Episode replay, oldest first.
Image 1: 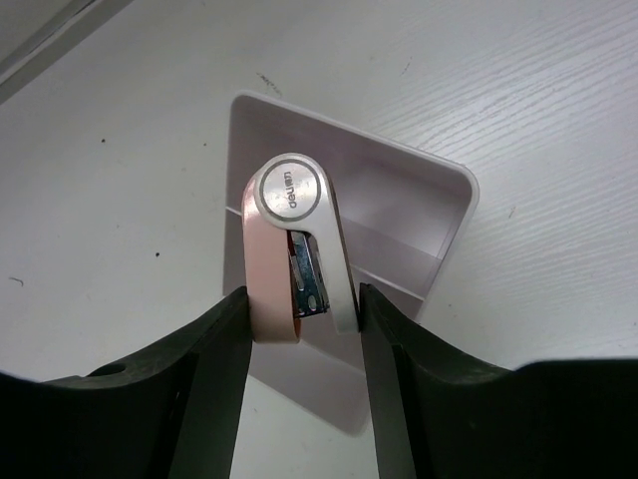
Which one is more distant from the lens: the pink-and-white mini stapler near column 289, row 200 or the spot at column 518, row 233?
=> the spot at column 518, row 233
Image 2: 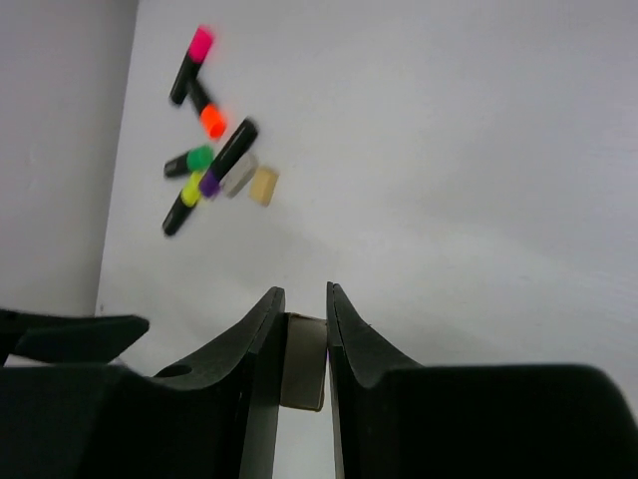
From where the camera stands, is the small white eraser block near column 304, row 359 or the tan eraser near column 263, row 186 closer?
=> the small white eraser block
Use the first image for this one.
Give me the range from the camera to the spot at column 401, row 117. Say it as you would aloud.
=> ten inches
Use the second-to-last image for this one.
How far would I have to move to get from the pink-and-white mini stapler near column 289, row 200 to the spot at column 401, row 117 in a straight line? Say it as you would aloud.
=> six inches
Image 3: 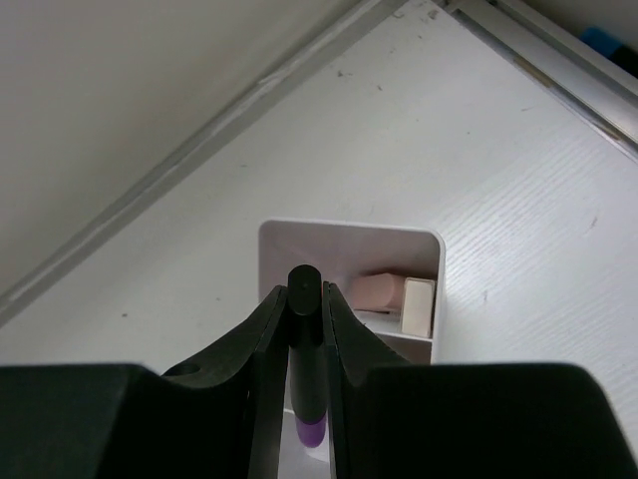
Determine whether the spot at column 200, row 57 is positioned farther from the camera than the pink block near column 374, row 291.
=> yes
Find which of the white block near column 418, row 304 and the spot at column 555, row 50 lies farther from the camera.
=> the spot at column 555, row 50
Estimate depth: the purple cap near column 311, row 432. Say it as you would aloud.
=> seven inches
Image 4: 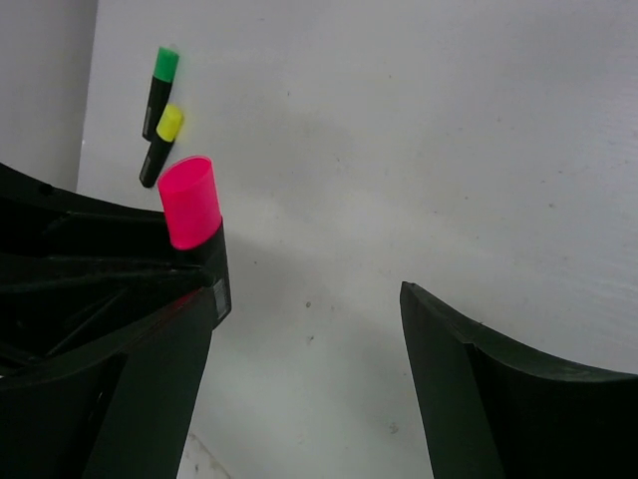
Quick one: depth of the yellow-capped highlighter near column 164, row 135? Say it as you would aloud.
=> seventeen inches
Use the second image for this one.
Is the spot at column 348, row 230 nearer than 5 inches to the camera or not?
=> no
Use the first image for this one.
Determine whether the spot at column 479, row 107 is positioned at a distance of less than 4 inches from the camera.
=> no
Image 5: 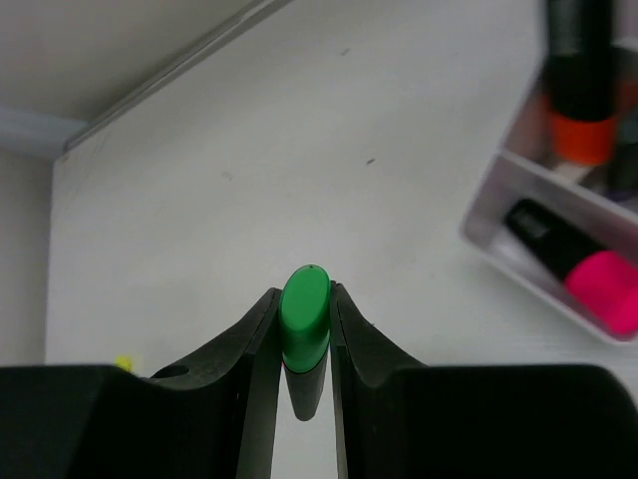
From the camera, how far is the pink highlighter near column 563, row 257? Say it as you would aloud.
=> eight inches
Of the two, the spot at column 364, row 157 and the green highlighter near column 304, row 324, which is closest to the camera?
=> the green highlighter near column 304, row 324
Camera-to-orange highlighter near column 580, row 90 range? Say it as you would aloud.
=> six inches
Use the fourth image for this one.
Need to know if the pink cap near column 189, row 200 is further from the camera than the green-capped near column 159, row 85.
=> no
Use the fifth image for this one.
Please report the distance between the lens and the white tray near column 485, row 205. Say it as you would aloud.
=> eight inches
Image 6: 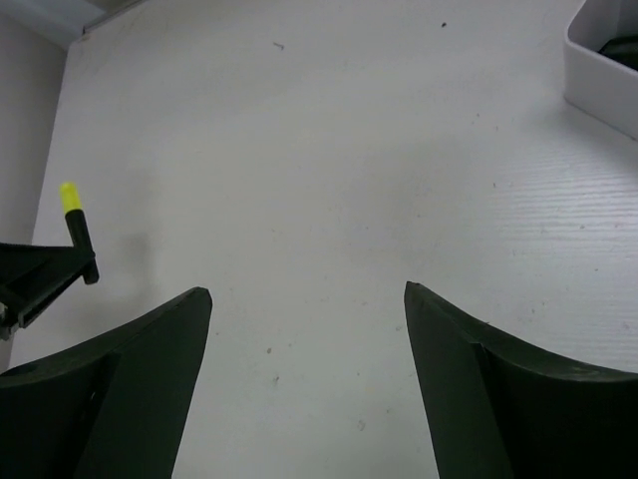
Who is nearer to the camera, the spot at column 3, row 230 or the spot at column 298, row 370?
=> the spot at column 298, row 370
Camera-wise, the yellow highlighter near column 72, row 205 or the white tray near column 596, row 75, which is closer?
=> the white tray
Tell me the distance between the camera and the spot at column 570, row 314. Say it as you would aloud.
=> ten inches
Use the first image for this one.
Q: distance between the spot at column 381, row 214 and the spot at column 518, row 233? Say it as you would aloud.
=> three inches
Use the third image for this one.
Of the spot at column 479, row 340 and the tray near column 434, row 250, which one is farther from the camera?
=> the spot at column 479, row 340
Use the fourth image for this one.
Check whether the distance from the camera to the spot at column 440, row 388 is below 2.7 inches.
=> no
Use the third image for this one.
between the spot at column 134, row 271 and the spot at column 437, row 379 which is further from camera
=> the spot at column 134, row 271
